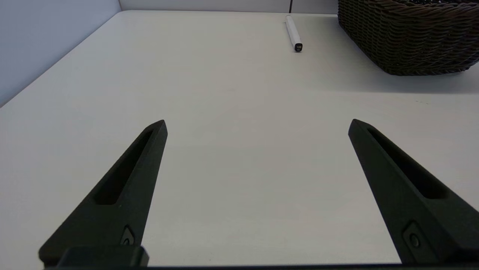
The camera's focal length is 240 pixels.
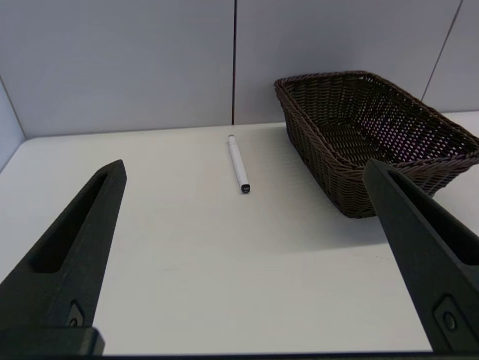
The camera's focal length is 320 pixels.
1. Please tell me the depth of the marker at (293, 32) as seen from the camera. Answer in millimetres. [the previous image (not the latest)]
The depth of the marker at (293, 32) is 446 millimetres.
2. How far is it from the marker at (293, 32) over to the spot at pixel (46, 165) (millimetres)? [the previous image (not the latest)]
The marker at (293, 32) and the spot at pixel (46, 165) sit about 419 millimetres from each other.
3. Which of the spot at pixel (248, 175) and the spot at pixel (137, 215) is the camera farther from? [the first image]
Of the spot at pixel (248, 175) and the spot at pixel (137, 215), the camera is farther from the spot at pixel (248, 175).
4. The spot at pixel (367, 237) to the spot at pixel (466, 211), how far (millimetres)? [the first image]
The actual distance between the spot at pixel (367, 237) and the spot at pixel (466, 211) is close to 123 millimetres.
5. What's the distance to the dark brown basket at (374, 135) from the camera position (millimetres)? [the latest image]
The estimated depth of the dark brown basket at (374, 135) from the camera is 580 millimetres.
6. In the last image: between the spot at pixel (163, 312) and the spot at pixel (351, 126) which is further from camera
As for the spot at pixel (163, 312) and the spot at pixel (351, 126), the farther away is the spot at pixel (351, 126).
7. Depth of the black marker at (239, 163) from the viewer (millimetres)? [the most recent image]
In camera coordinates, the black marker at (239, 163) has a depth of 526 millimetres.
